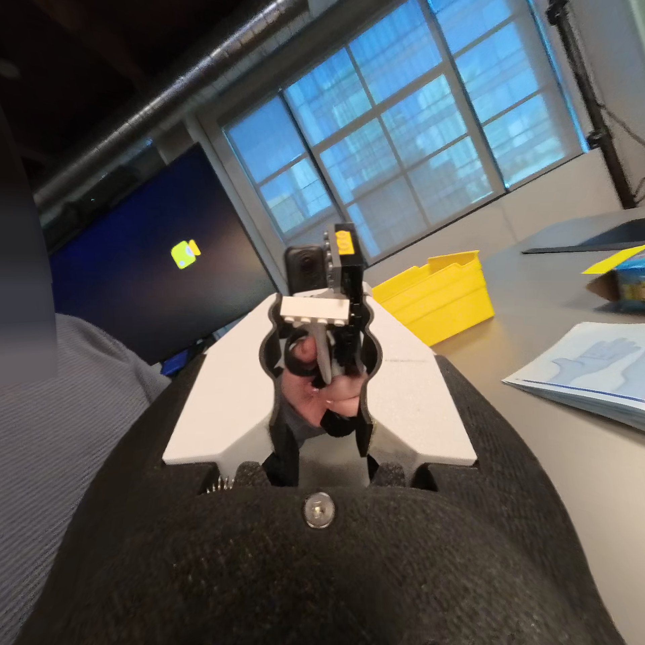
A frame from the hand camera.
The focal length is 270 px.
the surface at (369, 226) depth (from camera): 3.0 meters
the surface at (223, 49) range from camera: 2.0 meters
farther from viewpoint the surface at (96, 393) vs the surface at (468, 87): the surface at (468, 87)
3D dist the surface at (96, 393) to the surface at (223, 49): 2.8 meters
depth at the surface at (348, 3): 2.5 meters
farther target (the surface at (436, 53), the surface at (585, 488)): the surface at (436, 53)
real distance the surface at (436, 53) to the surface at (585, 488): 3.7 meters
